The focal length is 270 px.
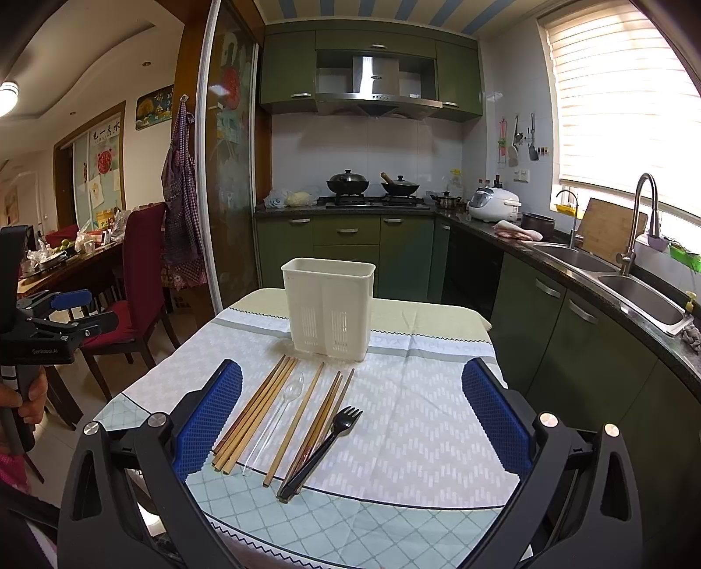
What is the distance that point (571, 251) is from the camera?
0.922 metres

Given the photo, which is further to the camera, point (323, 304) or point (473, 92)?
point (473, 92)

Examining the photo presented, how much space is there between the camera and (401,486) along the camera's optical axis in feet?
0.771

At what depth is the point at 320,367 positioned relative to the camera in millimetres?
434

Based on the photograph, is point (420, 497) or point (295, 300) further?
point (295, 300)

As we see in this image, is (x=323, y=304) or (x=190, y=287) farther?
(x=190, y=287)

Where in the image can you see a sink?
(644, 301)

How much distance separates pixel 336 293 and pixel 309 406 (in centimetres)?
17.1

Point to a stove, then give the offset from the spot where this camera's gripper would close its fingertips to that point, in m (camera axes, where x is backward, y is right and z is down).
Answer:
(373, 201), offset (-1.804, 0.185, -0.686)

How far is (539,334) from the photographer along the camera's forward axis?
0.773 meters

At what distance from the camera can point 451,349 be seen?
47.0 centimetres

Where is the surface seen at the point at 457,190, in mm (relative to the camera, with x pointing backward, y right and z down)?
(-2192, 995, -899)

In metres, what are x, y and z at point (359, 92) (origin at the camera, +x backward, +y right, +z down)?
(-1.653, 0.087, -1.496)

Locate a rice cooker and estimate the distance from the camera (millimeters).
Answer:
(495, 203), 1350 millimeters

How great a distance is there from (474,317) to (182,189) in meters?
1.375

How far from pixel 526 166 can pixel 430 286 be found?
1167 mm

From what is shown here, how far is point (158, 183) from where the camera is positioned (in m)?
2.095

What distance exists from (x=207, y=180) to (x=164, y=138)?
1.747 meters

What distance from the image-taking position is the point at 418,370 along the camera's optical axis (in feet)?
1.374

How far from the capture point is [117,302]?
46.62 inches
